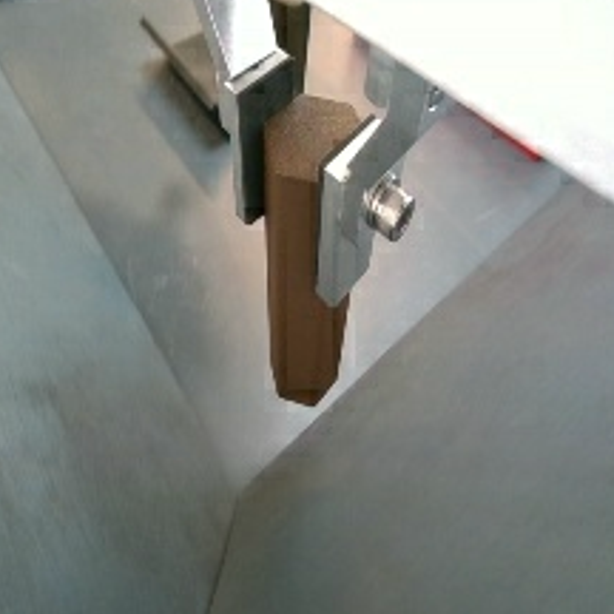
Question: How far does the camera sit from pixel (x=436, y=197)? Reply in plain English.
Answer: The distance between the camera and pixel (x=436, y=197) comes out to 39.6 centimeters.

Question: I want to know how far pixel (x=575, y=467) is from pixel (x=189, y=32). Reply in plain English.
Answer: From pixel (x=575, y=467) to pixel (x=189, y=32) it is 46.2 centimeters.

Question: What distance is pixel (x=356, y=368) from the camera at? Reply in plain English.
Answer: The camera sees pixel (x=356, y=368) at a depth of 31.0 centimeters.

Question: Pixel (x=609, y=356) or pixel (x=171, y=208): which one is farther away from the camera? Reply in plain English.
Answer: Checking pixel (x=609, y=356) against pixel (x=171, y=208), the farther from the camera turns out to be pixel (x=171, y=208).

Question: Pixel (x=189, y=32) and pixel (x=575, y=467): which is further from the camera? Reply in plain English.
Answer: Between pixel (x=189, y=32) and pixel (x=575, y=467), the one lying at greater depth is pixel (x=189, y=32).

